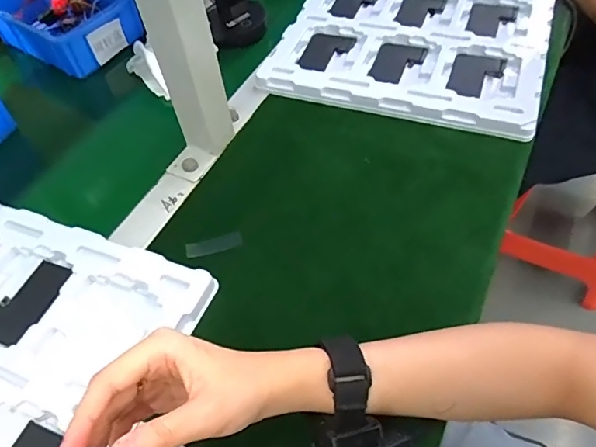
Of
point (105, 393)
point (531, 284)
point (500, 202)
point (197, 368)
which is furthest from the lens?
point (531, 284)

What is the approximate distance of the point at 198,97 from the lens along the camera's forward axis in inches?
17.89

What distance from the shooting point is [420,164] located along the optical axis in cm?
47.8

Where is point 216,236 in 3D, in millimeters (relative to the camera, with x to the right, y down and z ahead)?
(-76, 12, 443)

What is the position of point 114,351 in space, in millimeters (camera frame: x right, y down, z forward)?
(-147, 102, 376)

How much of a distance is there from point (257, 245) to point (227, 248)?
28 millimetres

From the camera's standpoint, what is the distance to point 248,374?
0.906ft

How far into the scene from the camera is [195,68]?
0.433 metres

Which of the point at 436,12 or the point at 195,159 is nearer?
the point at 195,159

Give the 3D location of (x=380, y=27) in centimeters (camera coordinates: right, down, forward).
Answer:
(10.5, -24.8, 60.4)

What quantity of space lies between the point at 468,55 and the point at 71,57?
0.485 m

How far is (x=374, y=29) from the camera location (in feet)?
1.981

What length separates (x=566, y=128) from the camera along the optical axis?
2.559 ft

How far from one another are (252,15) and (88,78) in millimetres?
234

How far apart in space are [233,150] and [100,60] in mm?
266

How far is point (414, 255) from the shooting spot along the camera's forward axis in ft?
1.358

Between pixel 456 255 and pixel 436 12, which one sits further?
pixel 436 12

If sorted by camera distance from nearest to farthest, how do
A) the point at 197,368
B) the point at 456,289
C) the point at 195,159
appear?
the point at 197,368 → the point at 456,289 → the point at 195,159

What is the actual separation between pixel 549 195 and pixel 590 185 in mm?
121

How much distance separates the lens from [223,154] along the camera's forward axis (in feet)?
1.671

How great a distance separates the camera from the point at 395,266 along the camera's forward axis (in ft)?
1.340

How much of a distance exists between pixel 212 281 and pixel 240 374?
0.475 ft

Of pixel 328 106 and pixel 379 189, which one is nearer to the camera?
pixel 379 189
